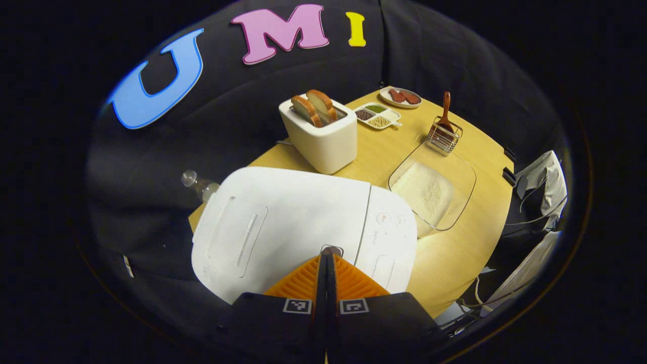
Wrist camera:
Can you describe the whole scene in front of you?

My orange-tipped gripper is over a wooden table holding a large white appliance that looks like a rice cooker, a white toaster with bread in it, and a clear tray of white, grainy food. Small dishes of food and a wire utensil with a brown handle sit toward the back. Dark cloth surrounds the table, with the colorful letters U, M and I on it.

closest to cam between the white rice cooker at pixel column 283, row 217 and the point at pixel column 446, row 111?

The white rice cooker

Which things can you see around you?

White rice cooker, toaster with bread, clear tray of white food, small dishes, wire utensil, clear bottle, table, colorful letters

Camera-wise, point column 341, row 138 or the small button at pixel column 332, row 248, which is closer?

The small button at pixel column 332, row 248

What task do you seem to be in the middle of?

Probably preparing food, though the exact step isn't clear

